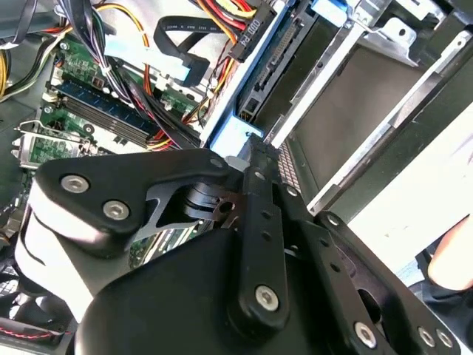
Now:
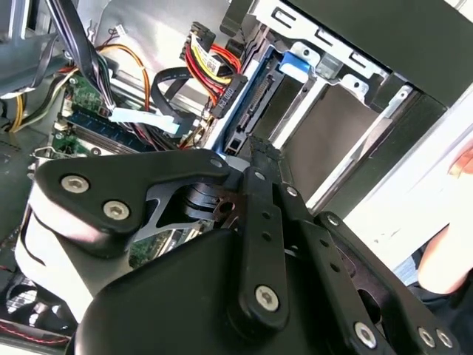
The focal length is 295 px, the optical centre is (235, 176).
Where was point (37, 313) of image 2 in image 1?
[18, 305]
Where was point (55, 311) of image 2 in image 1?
[39, 303]
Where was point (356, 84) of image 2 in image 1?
[402, 32]
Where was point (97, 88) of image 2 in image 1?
[91, 47]
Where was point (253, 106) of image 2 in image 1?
[275, 59]
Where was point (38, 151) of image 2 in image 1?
[23, 125]
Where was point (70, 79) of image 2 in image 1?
[61, 43]
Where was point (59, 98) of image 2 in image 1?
[48, 66]
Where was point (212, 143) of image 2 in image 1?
[224, 105]
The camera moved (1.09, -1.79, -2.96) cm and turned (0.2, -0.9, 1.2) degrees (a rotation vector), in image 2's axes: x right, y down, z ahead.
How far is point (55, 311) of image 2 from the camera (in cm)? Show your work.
In image 1: (39, 303)
Lens distortion: small
With the camera's turn undone = (39, 303) rotated by (-0.2, 0.9, -1.2) degrees = (48, 307)
Shift in x = 48 - 55 = -7 px, too small to triangulate
Estimated depth ≈ 32.8 cm
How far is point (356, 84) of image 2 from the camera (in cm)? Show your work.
In image 1: (402, 32)
Lens distortion: small
With the camera's turn undone = (402, 32) rotated by (-0.2, 0.9, -1.2) degrees = (405, 28)
Shift in y = 28 - 84 = -56 px
Pixels from centre = 28 - 176 = -148 px
Depth = (focal length × move down - pixels from centre × move ahead) / shift = (295 × (-1.79) - (-148) × (-2.96)) / (-56) = (-528.05 - 438.08) / (-56) = -966.13 / (-56) = 17.3 cm
